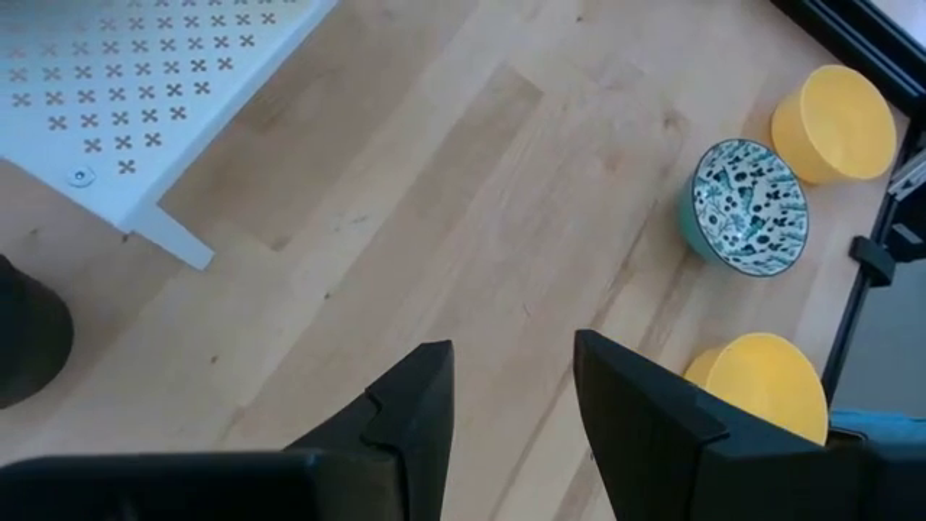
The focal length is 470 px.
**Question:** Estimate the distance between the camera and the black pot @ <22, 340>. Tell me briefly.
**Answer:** Somewhere near 228 millimeters.

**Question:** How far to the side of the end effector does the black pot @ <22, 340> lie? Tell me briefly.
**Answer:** 228 millimeters to the left, more or less.

